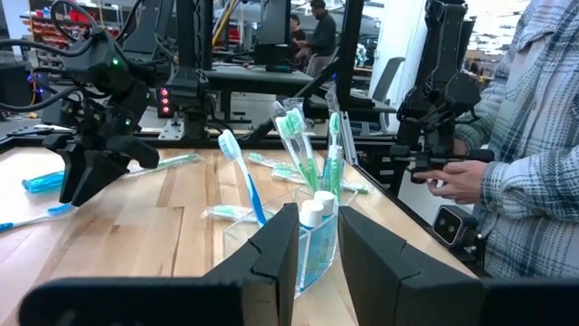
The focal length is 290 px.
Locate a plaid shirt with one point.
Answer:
(535, 136)

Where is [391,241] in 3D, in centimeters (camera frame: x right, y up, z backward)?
(2.6, -2.0, -7.6)

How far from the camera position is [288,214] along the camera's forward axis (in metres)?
0.10

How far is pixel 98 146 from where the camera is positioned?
38.0cm

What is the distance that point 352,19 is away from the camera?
2.237 ft

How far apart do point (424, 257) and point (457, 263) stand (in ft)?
1.15

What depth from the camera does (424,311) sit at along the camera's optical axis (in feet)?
0.16

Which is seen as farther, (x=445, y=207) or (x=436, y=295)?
(x=445, y=207)

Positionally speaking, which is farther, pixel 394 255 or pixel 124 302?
pixel 394 255

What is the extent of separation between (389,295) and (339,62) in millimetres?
725

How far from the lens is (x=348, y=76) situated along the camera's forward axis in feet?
2.43

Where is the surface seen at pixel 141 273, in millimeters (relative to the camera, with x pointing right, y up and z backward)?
(-148, -105, -285)

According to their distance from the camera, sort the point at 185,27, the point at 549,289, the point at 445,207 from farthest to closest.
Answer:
the point at 185,27 > the point at 445,207 > the point at 549,289

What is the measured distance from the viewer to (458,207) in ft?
1.37

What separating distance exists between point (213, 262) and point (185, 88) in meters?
0.44

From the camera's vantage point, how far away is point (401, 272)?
2.39 inches

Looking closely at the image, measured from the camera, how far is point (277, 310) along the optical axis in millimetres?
60
